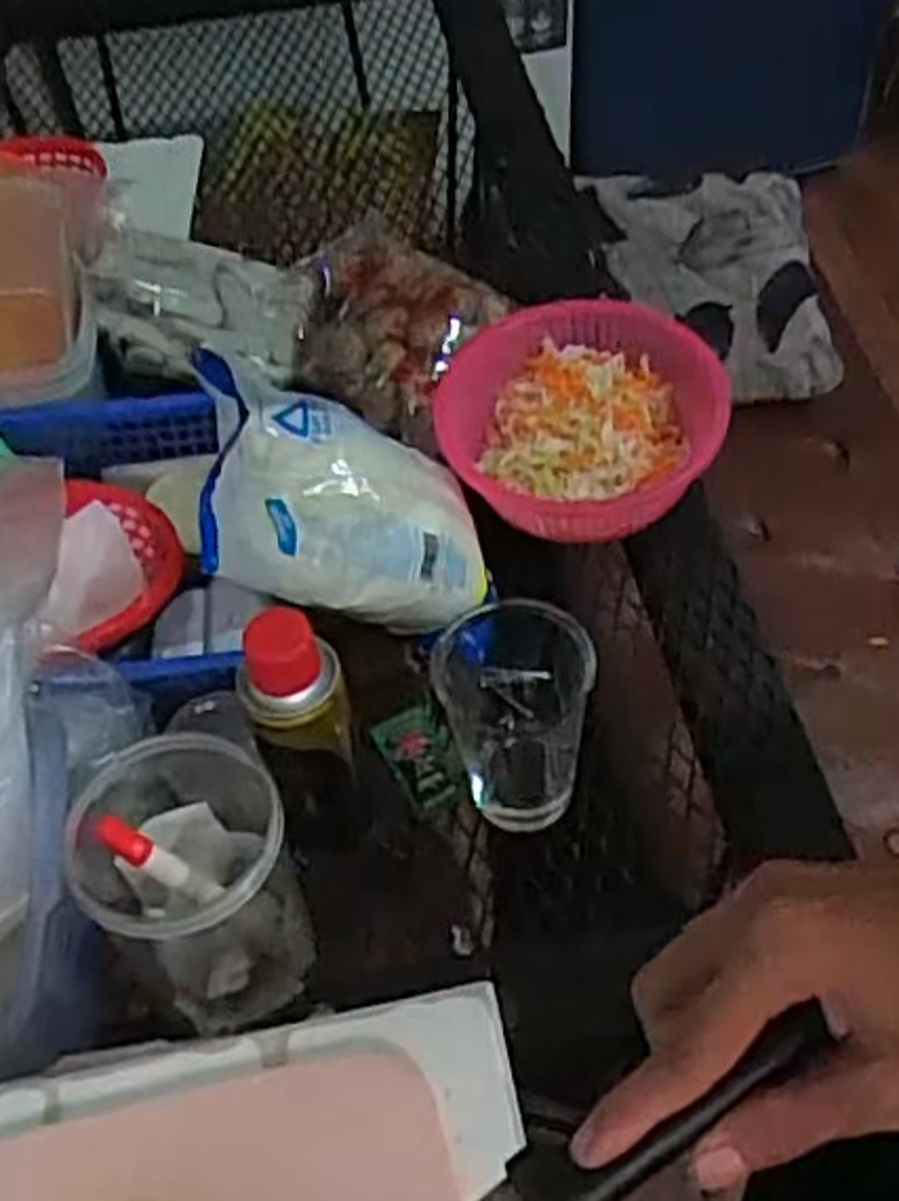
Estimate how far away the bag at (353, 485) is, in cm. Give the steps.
Edge pixels: (193, 353), (485, 600)
Physical size ≈ 23.0 cm
Size in pixels = √((485 - 193)² + (600 - 353)²) = 382 px
Focal length ≈ 1200 px
Depth = focal length · physical size / size in pixels = 1200 · 23.0 / 382 = 72.3 cm
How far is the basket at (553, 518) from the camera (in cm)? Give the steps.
Edge pixels: (432, 416), (732, 416)
Physical size ≈ 20.6 cm
Size in pixels = 732 - 432 = 300 px
Depth = focal length · physical size / size in pixels = 1200 · 20.6 / 300 = 82.4 cm
